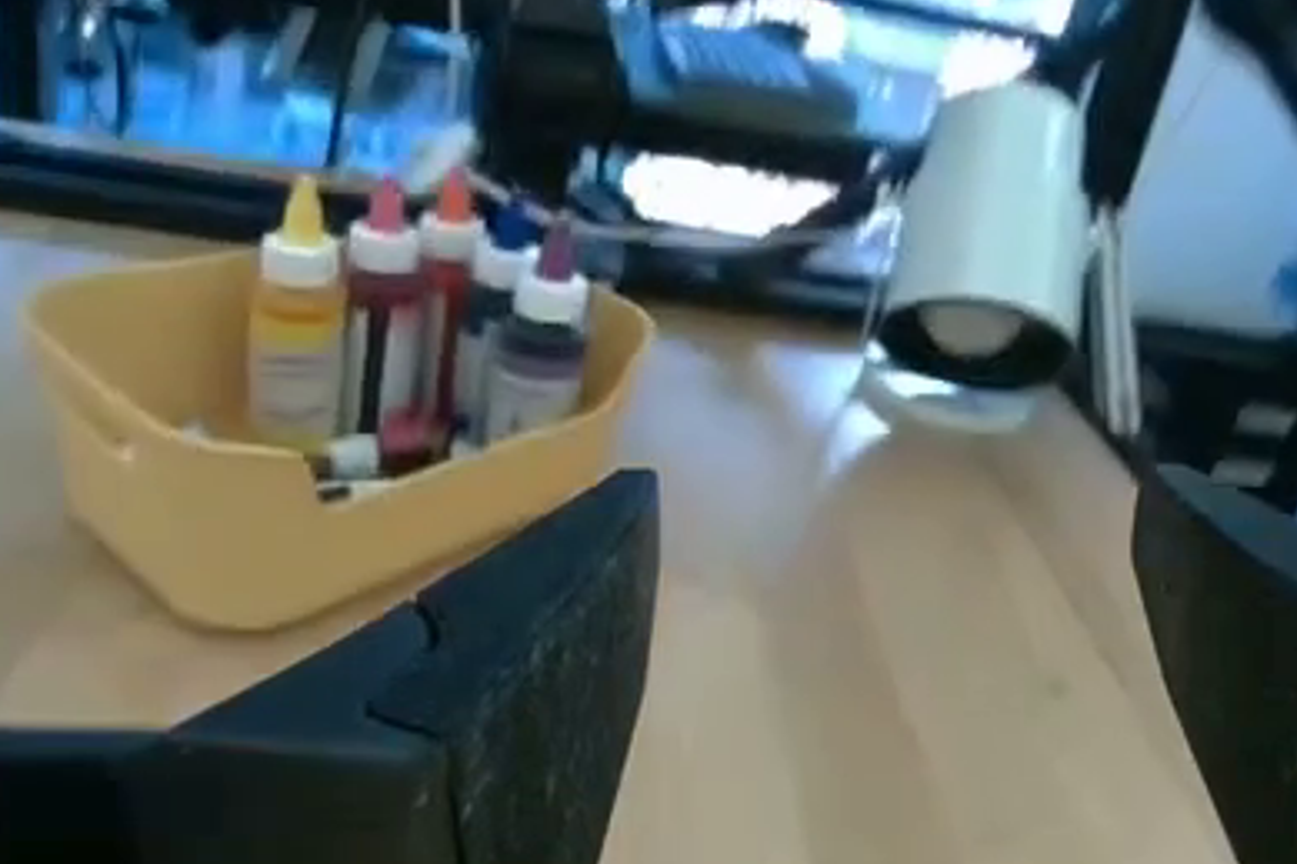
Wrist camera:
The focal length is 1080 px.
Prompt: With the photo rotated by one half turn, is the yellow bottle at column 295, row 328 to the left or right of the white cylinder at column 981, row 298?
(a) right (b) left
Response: a

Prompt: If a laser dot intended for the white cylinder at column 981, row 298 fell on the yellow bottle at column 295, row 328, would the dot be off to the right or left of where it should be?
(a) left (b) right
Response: a

